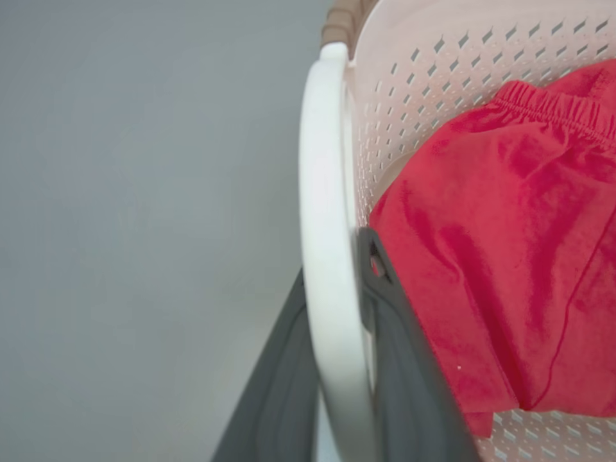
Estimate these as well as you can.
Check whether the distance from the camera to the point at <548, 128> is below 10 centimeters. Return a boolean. false
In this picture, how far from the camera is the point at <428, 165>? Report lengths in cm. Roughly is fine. 18 centimeters
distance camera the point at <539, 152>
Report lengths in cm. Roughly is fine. 17 centimeters
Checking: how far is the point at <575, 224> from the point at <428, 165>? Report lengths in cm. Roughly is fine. 9 centimeters
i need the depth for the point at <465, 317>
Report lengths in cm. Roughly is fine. 18 centimeters
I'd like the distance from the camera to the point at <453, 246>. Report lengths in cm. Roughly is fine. 18 centimeters
